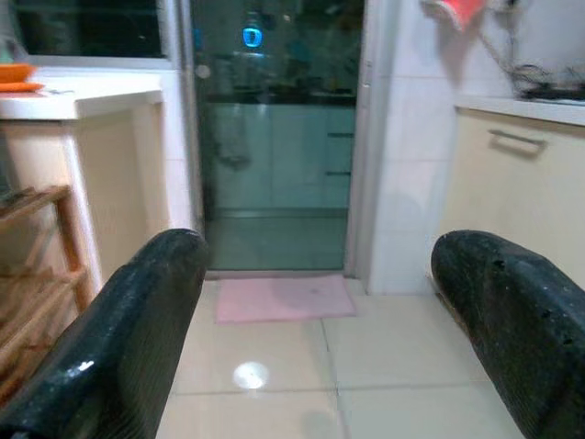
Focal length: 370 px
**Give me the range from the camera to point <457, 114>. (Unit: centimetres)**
113.0 centimetres

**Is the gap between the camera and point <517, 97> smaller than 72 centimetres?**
nope

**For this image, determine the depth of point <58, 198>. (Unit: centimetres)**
70.7 centimetres

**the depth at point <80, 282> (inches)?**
30.9 inches

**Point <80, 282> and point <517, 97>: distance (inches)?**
48.6 inches

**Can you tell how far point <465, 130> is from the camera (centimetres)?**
111.3 centimetres

